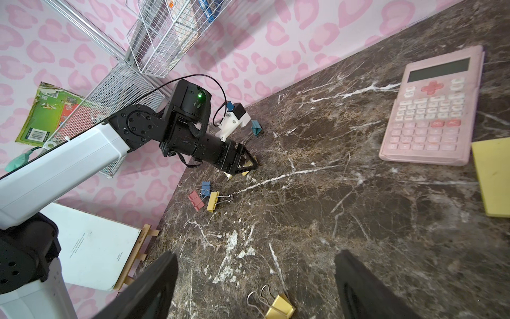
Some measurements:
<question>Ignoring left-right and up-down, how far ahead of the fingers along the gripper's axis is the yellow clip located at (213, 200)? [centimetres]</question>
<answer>32.7 cm</answer>
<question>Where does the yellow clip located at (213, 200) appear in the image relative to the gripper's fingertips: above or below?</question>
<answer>above</answer>
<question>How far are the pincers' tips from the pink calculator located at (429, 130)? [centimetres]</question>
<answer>26.9 cm</answer>
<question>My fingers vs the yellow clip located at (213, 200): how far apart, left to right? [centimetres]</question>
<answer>11.1 cm to the left</answer>
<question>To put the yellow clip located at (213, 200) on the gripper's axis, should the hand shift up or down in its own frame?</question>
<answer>down</answer>
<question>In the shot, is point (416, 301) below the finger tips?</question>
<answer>yes</answer>
